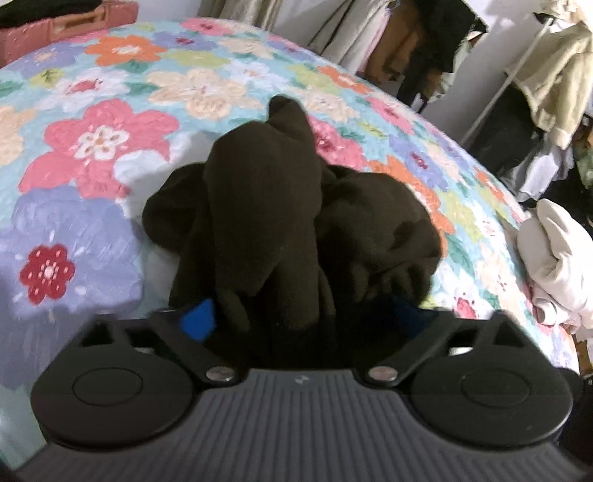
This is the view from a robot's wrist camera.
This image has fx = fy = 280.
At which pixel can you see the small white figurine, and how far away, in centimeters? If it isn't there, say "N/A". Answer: N/A
From the camera's point of view, which is nearer: the spot at <403, 23> or the spot at <143, 299>? Answer: The spot at <143, 299>.
Depth-wise, which is further back, the spot at <372, 17> or the spot at <125, 100>? Answer: The spot at <372, 17>.
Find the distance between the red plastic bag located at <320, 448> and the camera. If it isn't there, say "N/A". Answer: N/A
